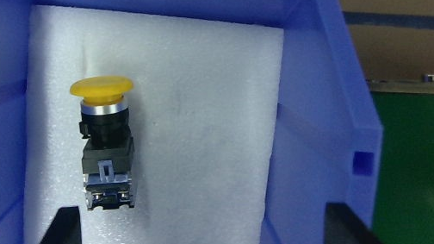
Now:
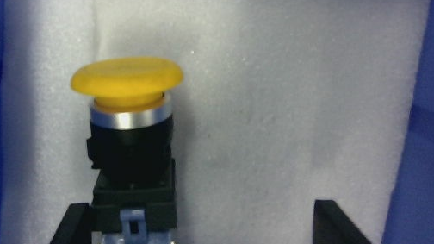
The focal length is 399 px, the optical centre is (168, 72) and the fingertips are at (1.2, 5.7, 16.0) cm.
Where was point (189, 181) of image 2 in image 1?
[143, 151]
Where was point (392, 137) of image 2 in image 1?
[267, 123]
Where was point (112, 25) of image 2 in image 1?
[94, 57]
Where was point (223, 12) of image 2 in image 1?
[160, 49]
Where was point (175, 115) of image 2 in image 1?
[131, 109]
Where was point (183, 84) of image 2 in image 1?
[137, 92]
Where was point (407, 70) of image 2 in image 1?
[273, 82]
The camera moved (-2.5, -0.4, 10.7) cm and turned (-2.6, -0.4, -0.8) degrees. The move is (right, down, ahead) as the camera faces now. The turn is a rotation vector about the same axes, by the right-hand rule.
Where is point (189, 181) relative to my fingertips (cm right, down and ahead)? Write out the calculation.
In image 1: (143, 151)
Lens distortion: small
With the camera's turn undone = (143, 151) rotated by (2.6, 0.4, 0.8) degrees = (145, 132)
Disparity in y = 132 − 181 = -49 px
Pixels from centre = 132 − 72 = 60 px
Depth = (focal length × move down − pixels from centre × move ahead) ÷ disparity = (399 × (-0.4) − 60 × 10.7) ÷ (-49) = (-159.6 − 642) ÷ (-49) = -801.6 ÷ (-49) = 16.4 cm
Right of the camera = (x − centre x) × depth ÷ focal length = (189 − 168) × 16.4 ÷ 399 = 0.9 cm
Down from the camera = (y − centre y) × depth ÷ focal length = (181 − 72) × 16.4 ÷ 399 = 4.5 cm
From the fingertips = (right, down, depth) − fingertips = (0.9, 4.5, 16.4) − (1.2, 5.7, 16.0) = (-0.3, -1.2, 0.4) cm
Between the fingers? maybe
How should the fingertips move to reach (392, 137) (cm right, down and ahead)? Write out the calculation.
In image 1: (267, 123)
Lens distortion: small
With the camera's turn undone = (267, 123) rotated by (2.6, 0.4, 0.8) degrees = (269, 106)
Disparity in x = 269 − 392 = -123 px
Pixels from centre = 269 − 168 = 101 px
Depth = (focal length × move right − pixels from centre × move ahead) ÷ disparity = (399 × (-2.5) − 101 × 10.7) ÷ (-123) = (-997.5 − 1080.7) ÷ (-123) = -2078.2 ÷ (-123) = 16.9 cm
Right of the camera = (x − centre x) × depth ÷ focal length = (392 − 168) × 16.9 ÷ 399 = 9.5 cm
Down from the camera = (y − centre y) × depth ÷ focal length = (137 − 72) × 16.9 ÷ 399 = 2.8 cm
From the fingertips = (right, down, depth) − fingertips = (9.5, 2.8, 16.9) − (1.2, 5.7, 16.0) = (8.3, -2.9, 0.9) cm
Between the fingers? no
